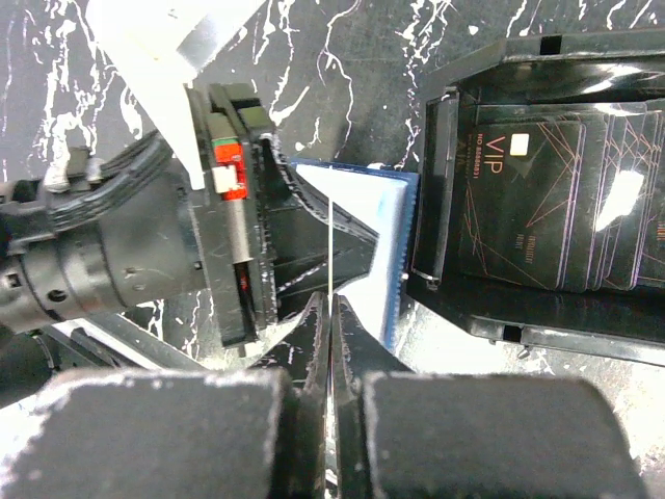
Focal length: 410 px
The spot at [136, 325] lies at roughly 36.7 cm from the camera.
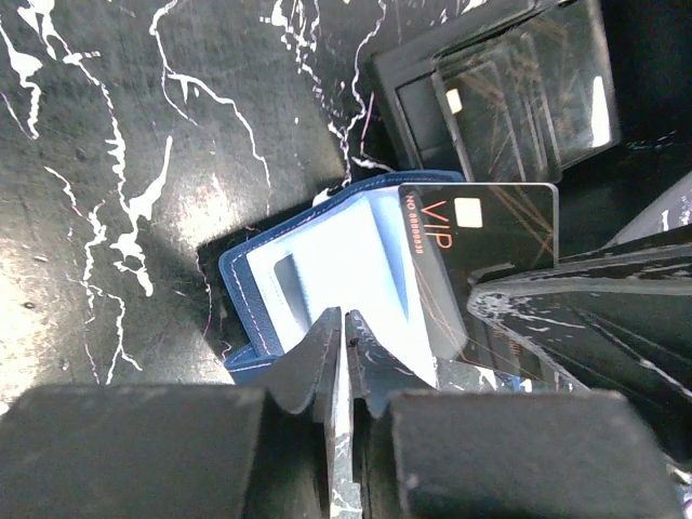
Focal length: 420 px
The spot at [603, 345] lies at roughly 13.0 cm from the camera.
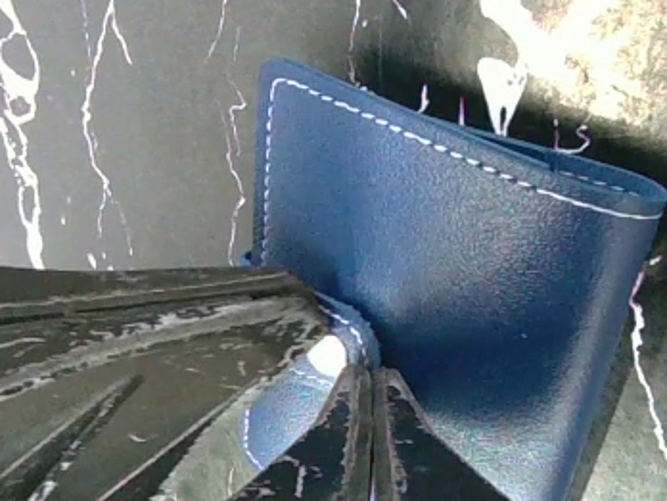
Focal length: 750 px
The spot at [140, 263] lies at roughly 21.5 cm from the camera.
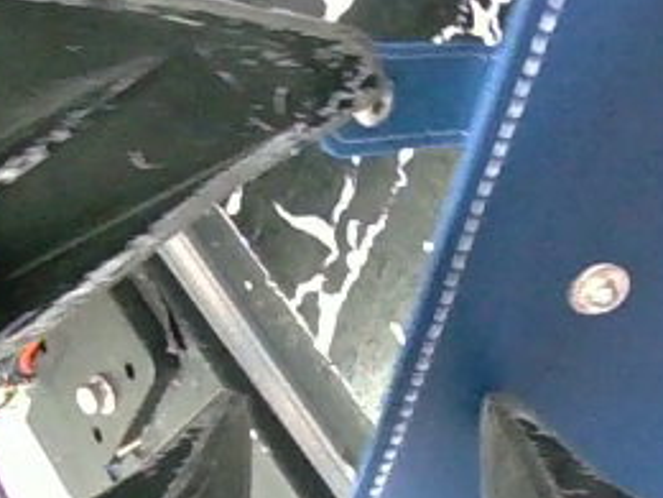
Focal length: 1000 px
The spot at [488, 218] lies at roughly 13.4 cm from the camera.
